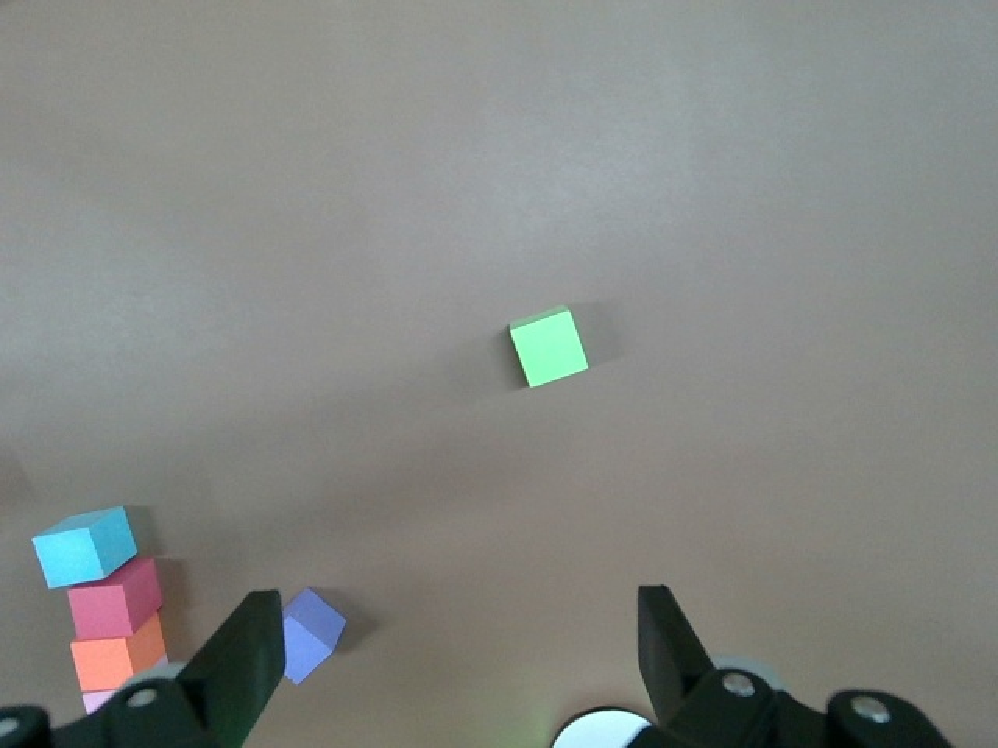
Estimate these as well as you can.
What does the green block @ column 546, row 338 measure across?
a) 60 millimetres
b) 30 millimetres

a)

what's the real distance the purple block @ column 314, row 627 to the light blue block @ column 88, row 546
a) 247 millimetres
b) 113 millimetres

a)

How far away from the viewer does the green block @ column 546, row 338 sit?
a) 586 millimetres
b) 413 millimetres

a)

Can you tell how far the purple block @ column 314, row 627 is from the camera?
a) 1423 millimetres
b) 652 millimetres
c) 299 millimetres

b)

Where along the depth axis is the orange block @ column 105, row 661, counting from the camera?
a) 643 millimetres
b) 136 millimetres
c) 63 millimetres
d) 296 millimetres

a)

